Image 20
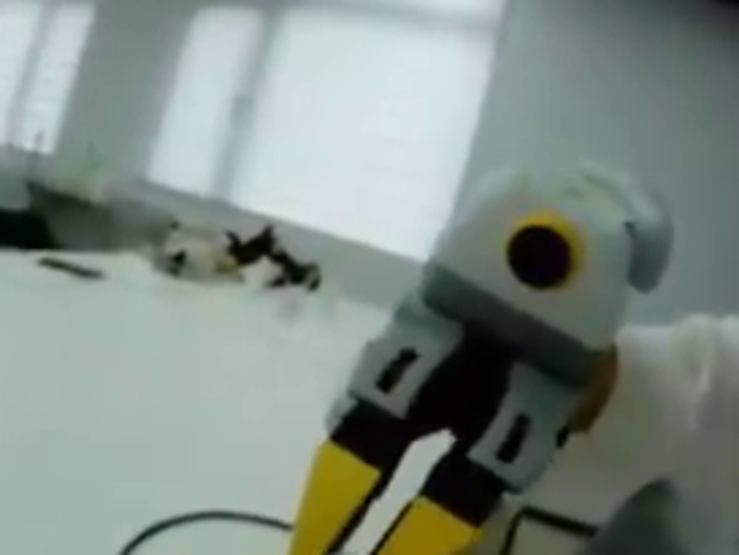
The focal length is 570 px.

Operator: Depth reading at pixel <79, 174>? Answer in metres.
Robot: 2.72 m.
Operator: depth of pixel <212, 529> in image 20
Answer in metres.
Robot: 0.48 m.
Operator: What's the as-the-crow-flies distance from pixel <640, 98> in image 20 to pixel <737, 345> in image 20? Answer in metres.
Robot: 2.40 m.
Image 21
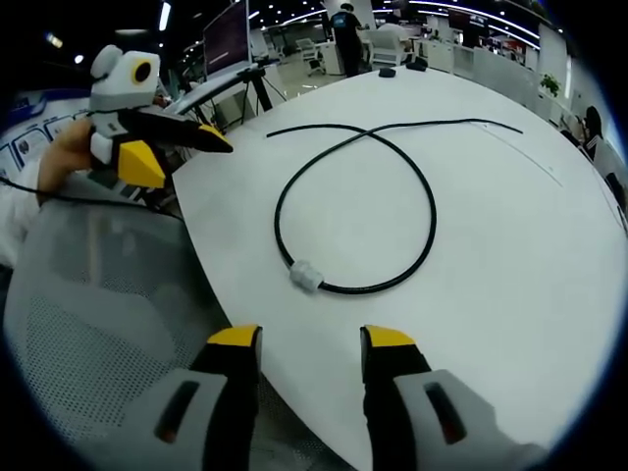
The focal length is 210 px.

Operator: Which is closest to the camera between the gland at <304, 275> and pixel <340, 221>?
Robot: The gland at <304, 275>.
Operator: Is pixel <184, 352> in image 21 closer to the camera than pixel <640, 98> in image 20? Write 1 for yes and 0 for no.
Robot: 1
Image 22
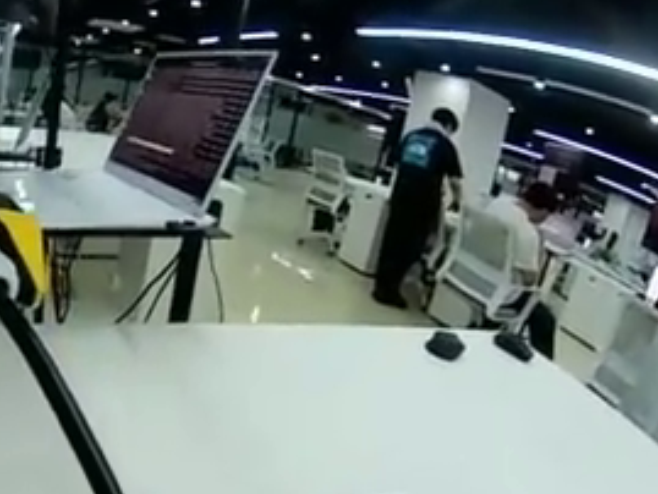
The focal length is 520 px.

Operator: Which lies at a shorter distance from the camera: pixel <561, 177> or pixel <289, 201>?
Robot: Pixel <561, 177>.
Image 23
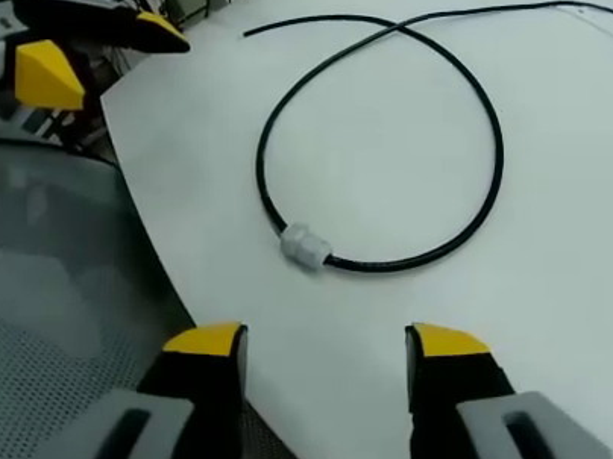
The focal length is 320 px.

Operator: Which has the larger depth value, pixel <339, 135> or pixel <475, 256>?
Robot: Pixel <339, 135>.
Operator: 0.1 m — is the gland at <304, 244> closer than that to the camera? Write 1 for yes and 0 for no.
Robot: 0
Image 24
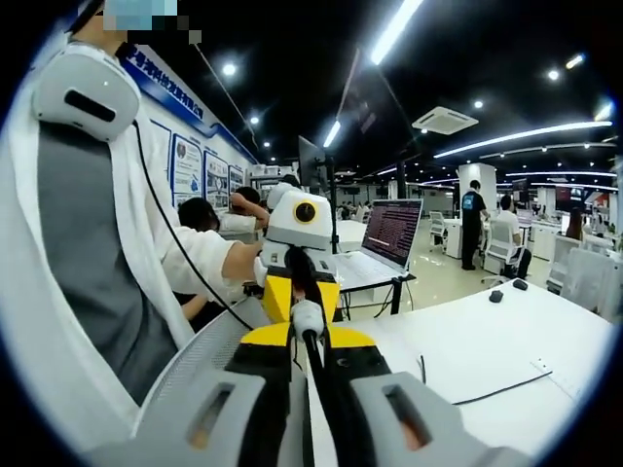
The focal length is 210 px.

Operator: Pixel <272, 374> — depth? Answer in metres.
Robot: 0.07 m.
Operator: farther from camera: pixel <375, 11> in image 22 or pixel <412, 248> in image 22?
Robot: Pixel <375, 11> in image 22.
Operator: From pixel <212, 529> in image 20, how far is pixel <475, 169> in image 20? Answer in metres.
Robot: 2.19 m.
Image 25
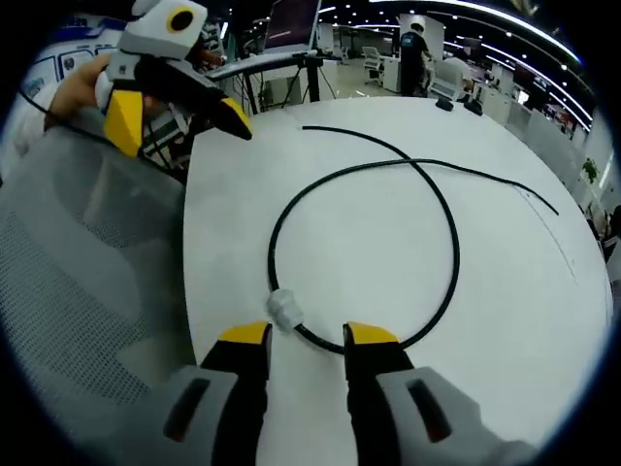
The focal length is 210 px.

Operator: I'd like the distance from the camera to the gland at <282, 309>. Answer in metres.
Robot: 0.15 m.
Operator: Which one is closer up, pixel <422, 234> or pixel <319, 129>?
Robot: Pixel <422, 234>.
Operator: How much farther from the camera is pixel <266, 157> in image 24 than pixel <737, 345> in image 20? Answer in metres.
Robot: 4.17 m.
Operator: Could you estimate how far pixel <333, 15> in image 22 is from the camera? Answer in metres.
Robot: 5.38 m.
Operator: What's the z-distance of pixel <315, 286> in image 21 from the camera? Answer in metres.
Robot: 0.18 m.
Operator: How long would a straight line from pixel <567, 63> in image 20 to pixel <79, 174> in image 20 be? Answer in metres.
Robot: 2.46 m.
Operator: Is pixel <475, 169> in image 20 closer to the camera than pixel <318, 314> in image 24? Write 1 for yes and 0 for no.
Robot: 0
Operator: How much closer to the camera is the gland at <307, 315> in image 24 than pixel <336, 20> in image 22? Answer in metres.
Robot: 5.35 m.
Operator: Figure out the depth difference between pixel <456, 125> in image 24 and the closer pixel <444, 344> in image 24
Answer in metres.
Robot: 1.91 m.
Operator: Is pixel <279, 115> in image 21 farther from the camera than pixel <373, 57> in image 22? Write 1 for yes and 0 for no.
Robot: 0
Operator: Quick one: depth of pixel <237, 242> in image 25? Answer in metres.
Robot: 0.21 m.
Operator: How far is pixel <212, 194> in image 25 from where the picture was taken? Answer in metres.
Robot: 0.26 m.
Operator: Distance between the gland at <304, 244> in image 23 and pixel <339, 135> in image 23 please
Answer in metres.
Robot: 0.10 m.
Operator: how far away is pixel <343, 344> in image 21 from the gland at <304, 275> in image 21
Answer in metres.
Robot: 0.07 m.
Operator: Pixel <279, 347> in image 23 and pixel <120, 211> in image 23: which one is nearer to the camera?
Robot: Pixel <279, 347> in image 23.
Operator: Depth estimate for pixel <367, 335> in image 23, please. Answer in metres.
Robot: 0.18 m.
